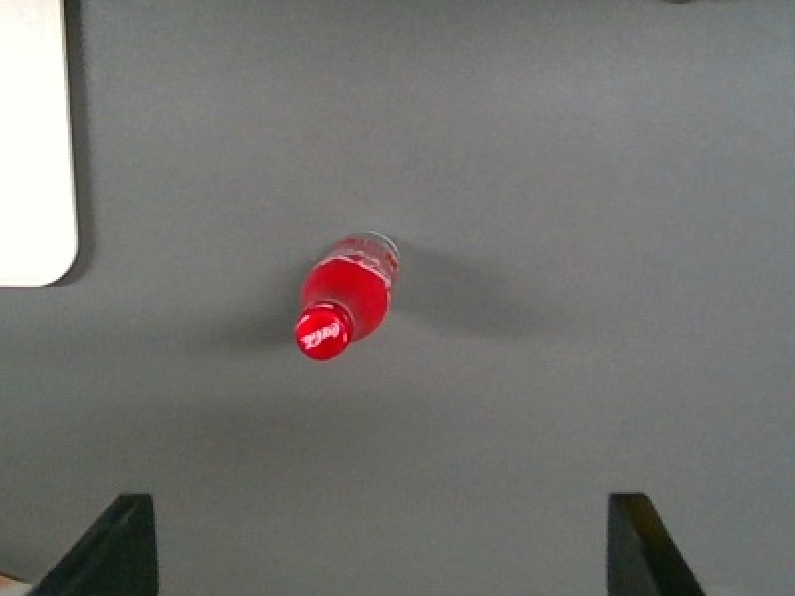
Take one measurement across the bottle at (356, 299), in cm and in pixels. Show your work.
Physical size ~ 4.8 cm
Edge pixels: (306, 283), (385, 309)
Apparent size = sqrt((385 - 306)**2 + (309 - 283)**2) = 83 px
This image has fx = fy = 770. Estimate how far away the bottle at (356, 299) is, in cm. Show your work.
Distance from the camera = focal length * physical size / apparent size = 770 * 4.8 / 83 = 44.5 cm
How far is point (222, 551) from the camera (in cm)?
60.2
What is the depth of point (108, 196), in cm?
56.2
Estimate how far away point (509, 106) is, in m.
0.54
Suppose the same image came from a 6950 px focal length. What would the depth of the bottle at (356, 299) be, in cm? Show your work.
Distance from the camera = focal length * physical size / apparent size = 6950 * 4.8 / 83 = 401.9 cm
